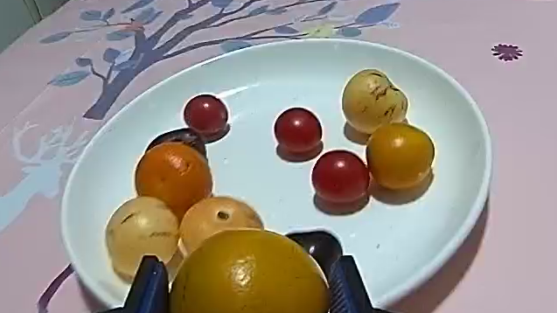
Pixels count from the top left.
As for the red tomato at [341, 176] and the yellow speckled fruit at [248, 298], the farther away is the red tomato.
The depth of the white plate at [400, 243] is 271 millimeters.
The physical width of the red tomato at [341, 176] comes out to 32 millimeters.
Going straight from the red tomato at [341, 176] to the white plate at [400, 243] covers 49 millimeters.
